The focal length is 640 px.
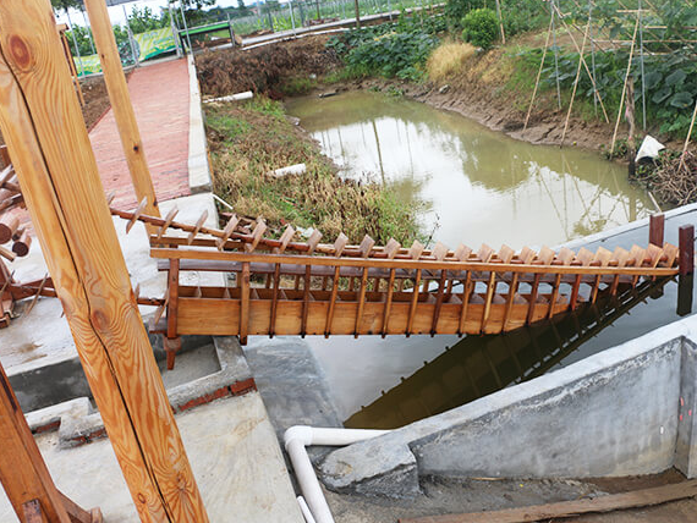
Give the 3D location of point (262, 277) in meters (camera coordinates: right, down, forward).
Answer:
(-0.94, 0.18, 7.00)

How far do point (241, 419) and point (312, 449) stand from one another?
1.54 feet

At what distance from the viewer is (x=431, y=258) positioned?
15.2ft

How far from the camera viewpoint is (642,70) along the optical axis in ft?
33.5

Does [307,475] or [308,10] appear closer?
[307,475]

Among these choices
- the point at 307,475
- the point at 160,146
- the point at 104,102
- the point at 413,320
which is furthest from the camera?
the point at 104,102

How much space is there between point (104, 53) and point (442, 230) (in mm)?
5412

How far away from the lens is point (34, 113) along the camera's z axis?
175 cm

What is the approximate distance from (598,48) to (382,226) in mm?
7381

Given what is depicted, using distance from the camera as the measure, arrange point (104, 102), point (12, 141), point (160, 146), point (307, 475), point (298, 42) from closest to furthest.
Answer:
point (12, 141)
point (307, 475)
point (160, 146)
point (104, 102)
point (298, 42)

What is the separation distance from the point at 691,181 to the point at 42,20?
973cm

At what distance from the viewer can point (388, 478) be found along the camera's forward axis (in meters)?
3.65

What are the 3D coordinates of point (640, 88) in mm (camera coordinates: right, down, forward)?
(5315, -3152, 11632)

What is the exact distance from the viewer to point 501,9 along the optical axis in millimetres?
19055

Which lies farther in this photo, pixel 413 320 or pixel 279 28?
pixel 279 28

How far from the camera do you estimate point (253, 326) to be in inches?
174

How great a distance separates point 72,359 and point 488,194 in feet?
25.8

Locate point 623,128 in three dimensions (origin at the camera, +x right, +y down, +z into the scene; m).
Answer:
(5.17, -2.50, 12.03)

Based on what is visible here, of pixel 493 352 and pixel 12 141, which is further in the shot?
pixel 493 352

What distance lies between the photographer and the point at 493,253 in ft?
16.0

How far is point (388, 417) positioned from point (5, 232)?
311cm

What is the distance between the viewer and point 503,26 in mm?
17261

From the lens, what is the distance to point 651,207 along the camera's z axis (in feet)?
32.0
